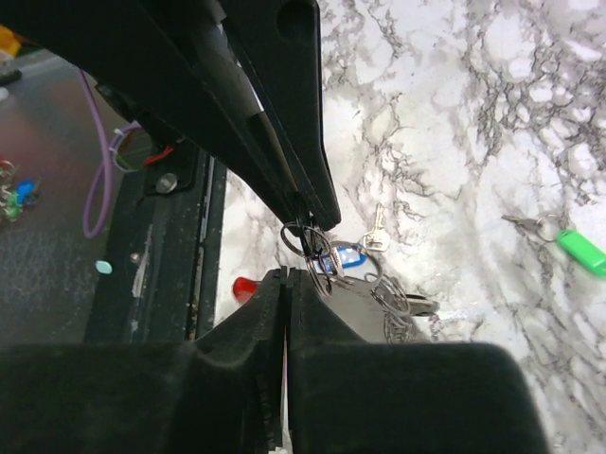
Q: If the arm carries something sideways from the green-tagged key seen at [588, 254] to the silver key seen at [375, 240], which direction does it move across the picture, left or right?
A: left
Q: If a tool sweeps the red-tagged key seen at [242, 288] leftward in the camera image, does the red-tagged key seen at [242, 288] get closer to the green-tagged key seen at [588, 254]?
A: no
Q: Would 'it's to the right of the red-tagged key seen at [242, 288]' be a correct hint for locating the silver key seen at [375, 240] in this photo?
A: yes
